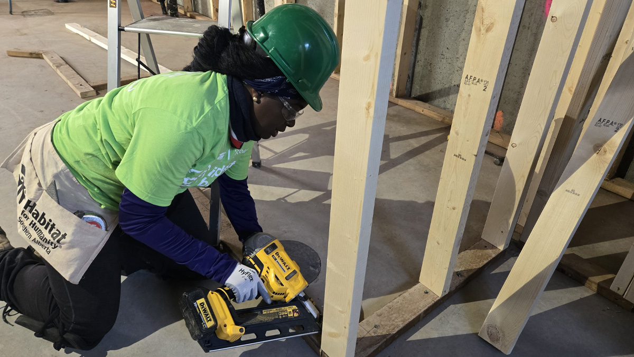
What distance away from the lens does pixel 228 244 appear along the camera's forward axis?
193 centimetres

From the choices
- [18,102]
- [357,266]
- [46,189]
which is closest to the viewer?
[357,266]

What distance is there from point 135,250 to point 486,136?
148 cm

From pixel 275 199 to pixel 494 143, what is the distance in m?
1.80

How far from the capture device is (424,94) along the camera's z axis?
375cm

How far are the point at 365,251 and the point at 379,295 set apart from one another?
31.6 inches

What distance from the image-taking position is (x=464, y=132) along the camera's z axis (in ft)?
4.80

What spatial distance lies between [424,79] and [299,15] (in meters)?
2.77

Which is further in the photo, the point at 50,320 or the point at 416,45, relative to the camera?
the point at 416,45

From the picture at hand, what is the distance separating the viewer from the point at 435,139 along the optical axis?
125 inches

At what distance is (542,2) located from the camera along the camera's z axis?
2.68 meters

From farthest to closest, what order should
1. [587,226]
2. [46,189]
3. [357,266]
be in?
1. [587,226]
2. [46,189]
3. [357,266]

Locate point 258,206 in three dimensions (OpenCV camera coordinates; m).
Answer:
(-0.35, 0.16, 2.38)

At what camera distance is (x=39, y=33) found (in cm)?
530

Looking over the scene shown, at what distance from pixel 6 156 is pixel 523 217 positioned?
127 inches

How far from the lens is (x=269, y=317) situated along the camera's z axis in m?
1.42

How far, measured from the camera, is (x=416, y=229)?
226 cm

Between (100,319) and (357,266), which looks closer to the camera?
(357,266)

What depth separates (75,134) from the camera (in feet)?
4.36

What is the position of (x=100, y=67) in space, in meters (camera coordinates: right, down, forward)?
(-2.28, -1.16, 4.25)

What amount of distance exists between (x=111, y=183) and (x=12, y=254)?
0.62m

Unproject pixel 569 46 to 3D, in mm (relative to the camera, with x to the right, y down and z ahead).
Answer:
(940, -492, 1501)

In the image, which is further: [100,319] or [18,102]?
[18,102]
